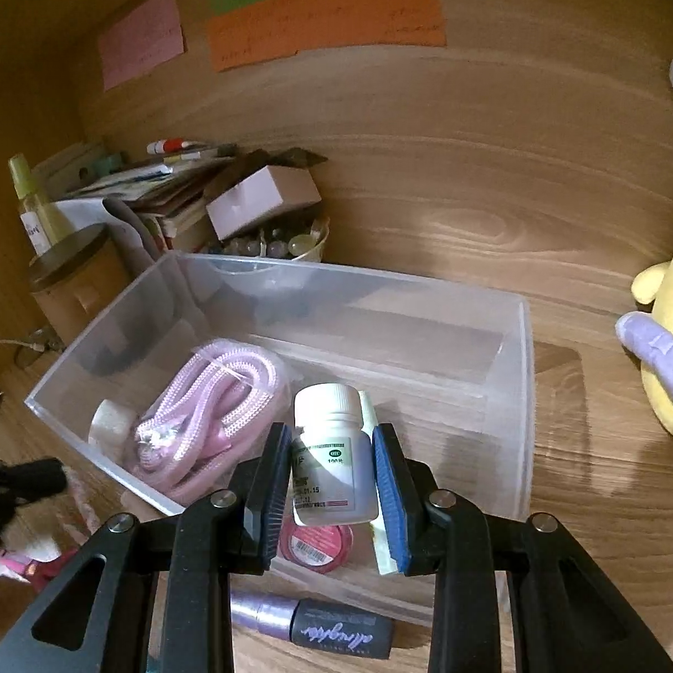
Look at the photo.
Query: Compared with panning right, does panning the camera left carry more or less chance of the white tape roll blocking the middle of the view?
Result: more
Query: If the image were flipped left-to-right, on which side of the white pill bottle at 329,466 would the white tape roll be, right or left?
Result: right
